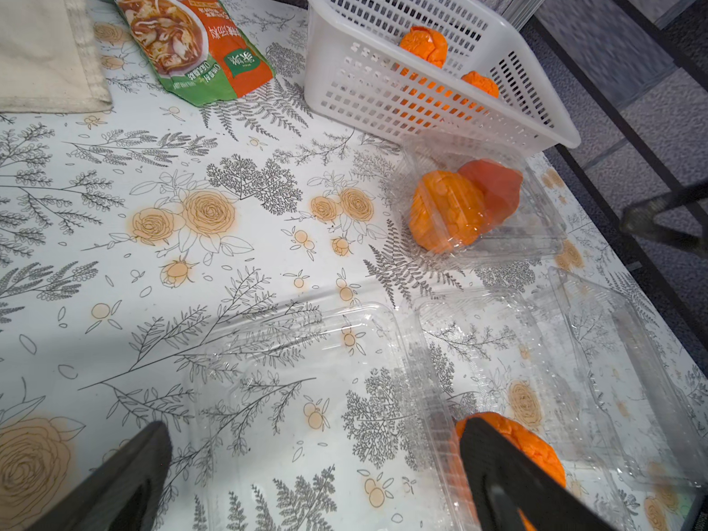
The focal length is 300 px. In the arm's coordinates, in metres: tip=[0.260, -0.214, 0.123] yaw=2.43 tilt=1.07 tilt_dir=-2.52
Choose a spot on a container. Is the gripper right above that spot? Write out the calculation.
Container: at (372, 85)
Spot straight below the gripper: (242, 445)
Error right in the image ≈ 0.081 m
Error up in the image ≈ 0.292 m
Image right, in the arm's axes = (cos(yaw), sin(yaw)) = (cos(2.43), sin(2.43)) = (-0.757, 0.653)
Image up, in the arm's axes = (-sin(yaw), cos(yaw)) = (-0.653, -0.757)
Move = error right × image right + error up × image up = 0.081 × (-0.757, 0.653) + 0.292 × (-0.653, -0.757) = (-0.252, -0.168) m
Goal = tip + move = (0.260, -0.214) + (-0.252, -0.168) = (0.008, -0.382) m
Length of the move = √((-0.252)² + (-0.168)²) = 0.303 m
Lined up (within 0.02 m)? 0.303 ≥ 0.02, so no
